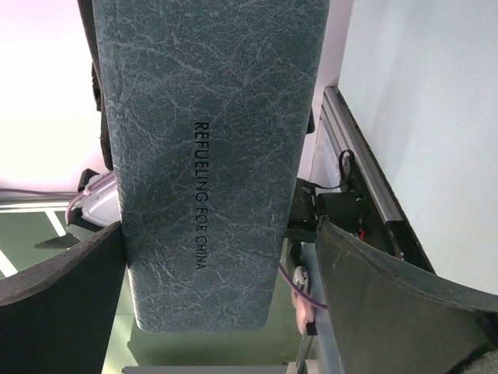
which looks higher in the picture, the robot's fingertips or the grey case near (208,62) the grey case near (208,62)
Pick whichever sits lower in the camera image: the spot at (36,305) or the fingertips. the spot at (36,305)
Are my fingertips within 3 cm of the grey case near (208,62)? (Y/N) N
